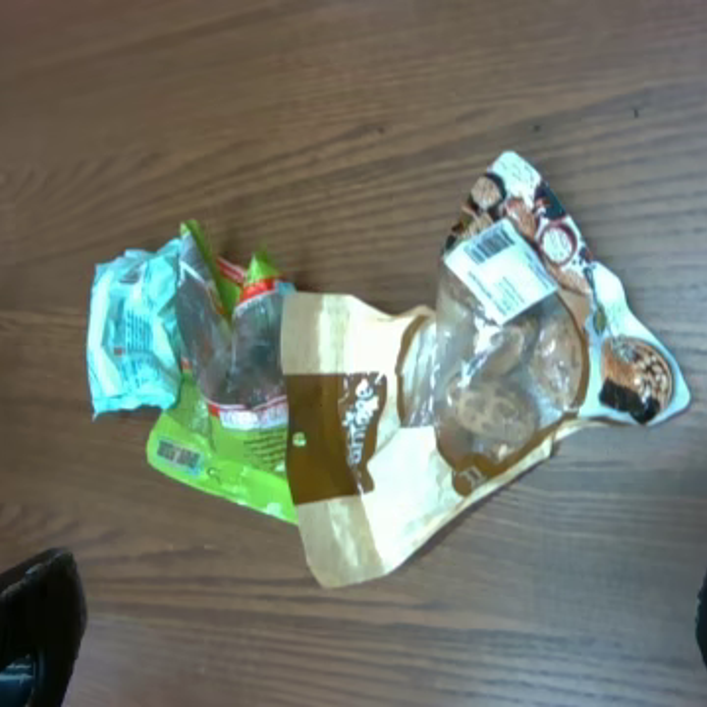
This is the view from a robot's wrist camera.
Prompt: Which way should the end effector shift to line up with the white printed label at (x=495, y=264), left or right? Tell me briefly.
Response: Easy: right.

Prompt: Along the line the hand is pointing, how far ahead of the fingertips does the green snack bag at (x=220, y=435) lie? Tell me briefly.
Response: 10.1 in more.

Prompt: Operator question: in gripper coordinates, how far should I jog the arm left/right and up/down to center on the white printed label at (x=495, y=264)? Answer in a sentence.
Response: It's 2.1 in to the right and 0.8 in down in the gripper's frame.

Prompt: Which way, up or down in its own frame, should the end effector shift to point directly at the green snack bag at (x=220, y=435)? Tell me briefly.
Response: Go down.

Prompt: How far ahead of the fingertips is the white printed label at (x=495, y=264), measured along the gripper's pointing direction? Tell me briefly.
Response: 9.1 in forward.

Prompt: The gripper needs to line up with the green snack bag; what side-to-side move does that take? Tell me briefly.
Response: For the green snack bag: 4.0 in to the left.

